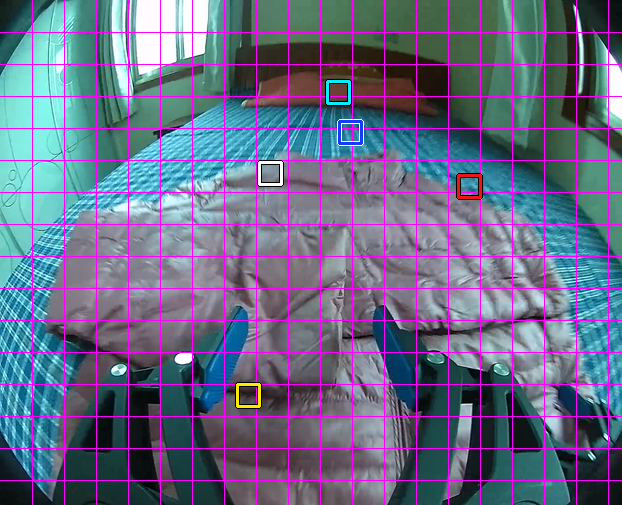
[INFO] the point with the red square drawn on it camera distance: 39.4 centimetres
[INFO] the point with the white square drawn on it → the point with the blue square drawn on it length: 37.9 centimetres
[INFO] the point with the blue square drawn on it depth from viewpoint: 60.7 centimetres
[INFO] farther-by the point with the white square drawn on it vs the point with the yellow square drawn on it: 21.0 centimetres
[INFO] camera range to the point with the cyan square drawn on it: 102.5 centimetres
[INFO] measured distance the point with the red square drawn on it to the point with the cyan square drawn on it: 95.2 centimetres
